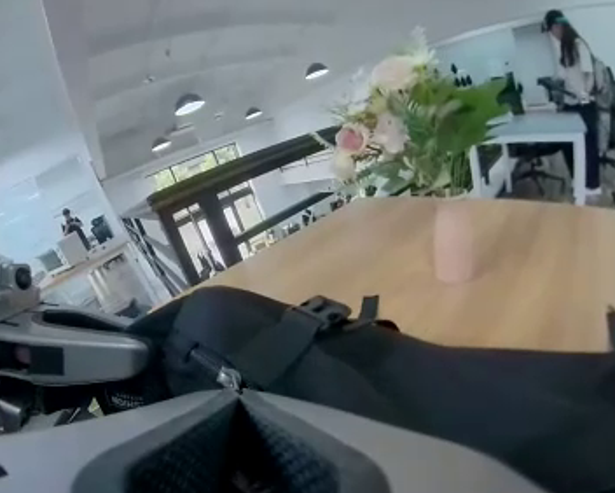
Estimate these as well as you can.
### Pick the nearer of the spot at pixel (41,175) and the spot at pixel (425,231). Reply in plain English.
The nearer one is the spot at pixel (425,231).

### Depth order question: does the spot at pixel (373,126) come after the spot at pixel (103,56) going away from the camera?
Nope

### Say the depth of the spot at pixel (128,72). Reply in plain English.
Its depth is about 3202 mm.

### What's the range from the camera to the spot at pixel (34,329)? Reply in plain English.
Approximately 99 mm.

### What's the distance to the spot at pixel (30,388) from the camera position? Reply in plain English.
It's about 99 mm away.

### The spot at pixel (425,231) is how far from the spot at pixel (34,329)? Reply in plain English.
It's about 632 mm.

